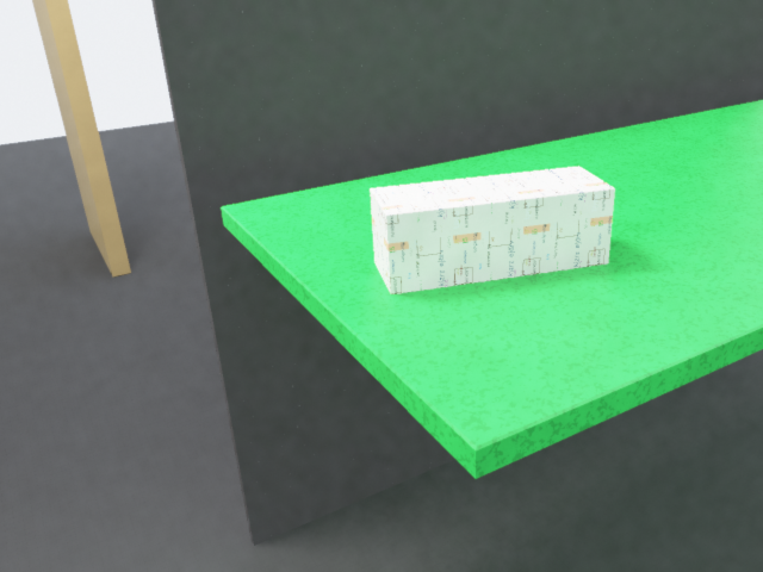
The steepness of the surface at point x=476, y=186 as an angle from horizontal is 0 degrees.
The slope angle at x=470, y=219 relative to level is 90 degrees.
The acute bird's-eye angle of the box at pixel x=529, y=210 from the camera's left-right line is 12 degrees.
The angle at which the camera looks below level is 26 degrees.
